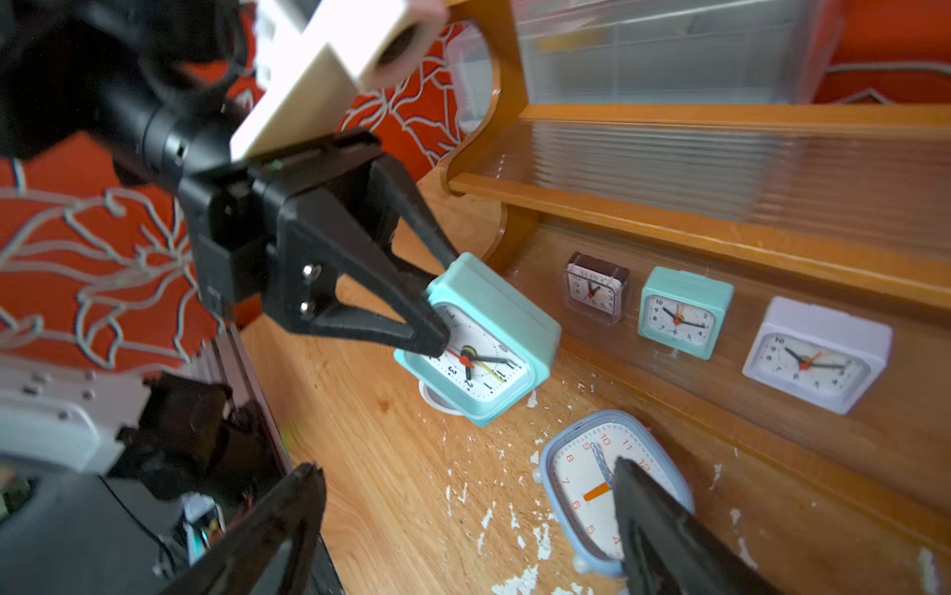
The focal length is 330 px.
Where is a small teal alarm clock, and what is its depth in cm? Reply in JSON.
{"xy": [497, 360], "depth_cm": 14.3}
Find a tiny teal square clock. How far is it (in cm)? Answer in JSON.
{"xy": [685, 300], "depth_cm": 27.0}
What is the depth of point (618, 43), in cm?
34.1
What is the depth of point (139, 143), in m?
0.155
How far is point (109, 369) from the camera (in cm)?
52.9
